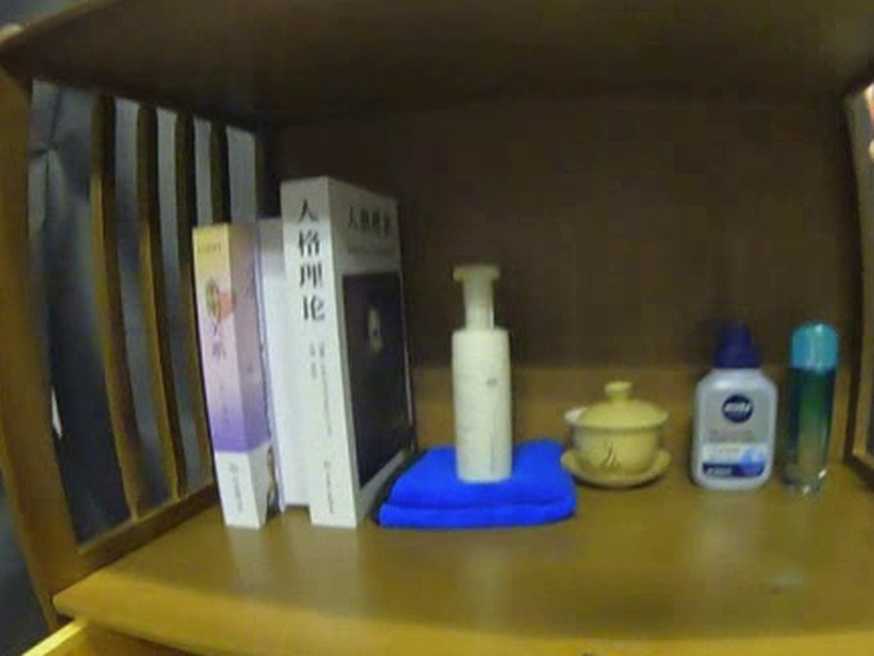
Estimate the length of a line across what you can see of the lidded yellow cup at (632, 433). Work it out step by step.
Physical size ≈ 8.2 cm
Edge pixels: (566, 437), (671, 432)
Size in the image = sqrt((671 - 566)^2 + (437 - 432)^2) = 105 px
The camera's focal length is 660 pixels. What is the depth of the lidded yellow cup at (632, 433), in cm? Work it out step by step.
Depth = focal length * physical size / size in the image = 660 * 8.2 / 105 = 51.5 cm
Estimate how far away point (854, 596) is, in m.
0.286
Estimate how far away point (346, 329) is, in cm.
43.8
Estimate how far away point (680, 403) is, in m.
0.555
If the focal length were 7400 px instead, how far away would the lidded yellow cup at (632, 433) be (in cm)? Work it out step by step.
Depth = focal length * physical size / size in the image = 7400 * 8.2 / 105 = 577.9 cm
